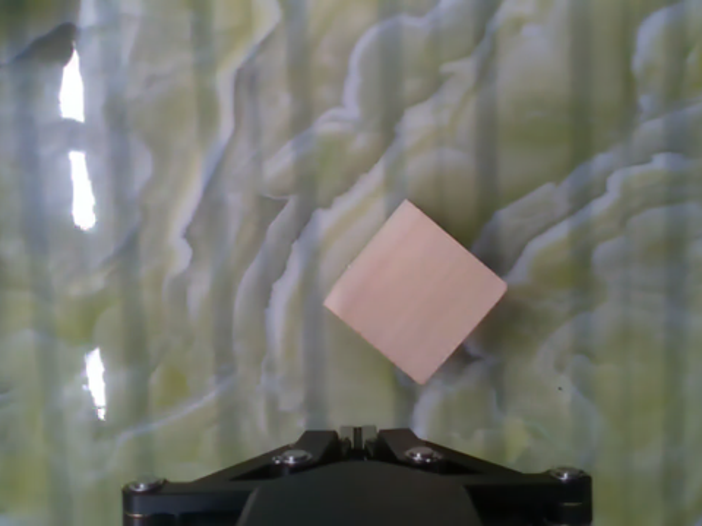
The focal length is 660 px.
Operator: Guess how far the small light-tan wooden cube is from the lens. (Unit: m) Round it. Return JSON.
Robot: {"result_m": 0.25}
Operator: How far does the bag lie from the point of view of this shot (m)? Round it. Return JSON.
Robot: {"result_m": null}
